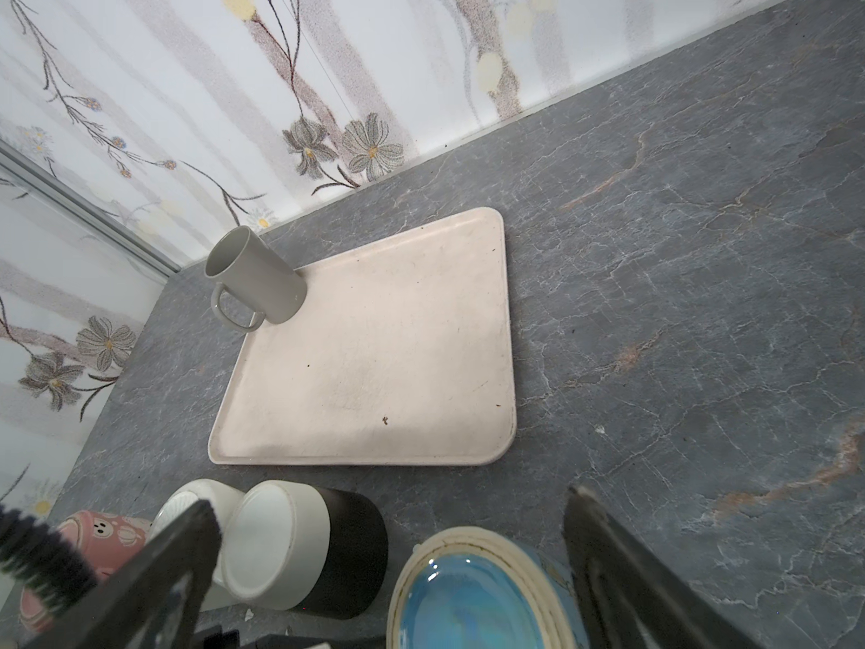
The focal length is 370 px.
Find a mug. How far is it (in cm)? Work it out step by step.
Location: (247, 271)
Edges: (211, 251), (284, 321)
Apparent span = sqrt((284 - 211)^2 + (321 - 251)^2) = 101 px
Physical span ≈ 13.2 cm
Depth = focal length * physical span / apparent span = 370 * 13.2 / 101 = 48.4 cm
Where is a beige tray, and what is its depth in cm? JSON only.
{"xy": [380, 379], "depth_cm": 38.7}
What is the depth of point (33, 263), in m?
0.685
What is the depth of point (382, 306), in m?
0.441
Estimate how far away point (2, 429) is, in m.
0.609
